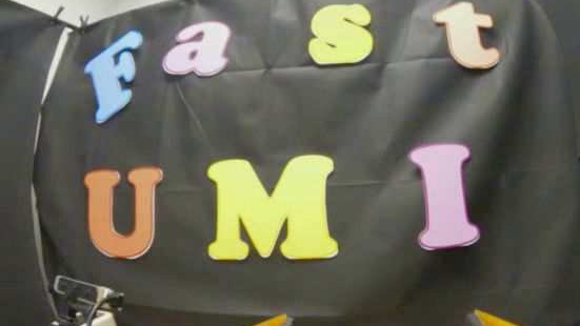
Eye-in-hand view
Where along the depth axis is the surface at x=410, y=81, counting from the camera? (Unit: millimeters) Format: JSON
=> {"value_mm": 923}
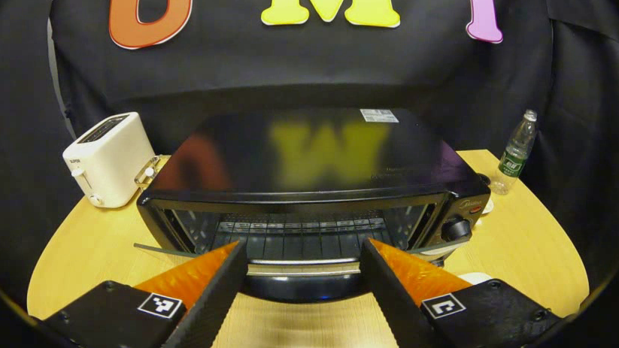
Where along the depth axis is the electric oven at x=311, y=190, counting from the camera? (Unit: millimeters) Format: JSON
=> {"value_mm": 179}
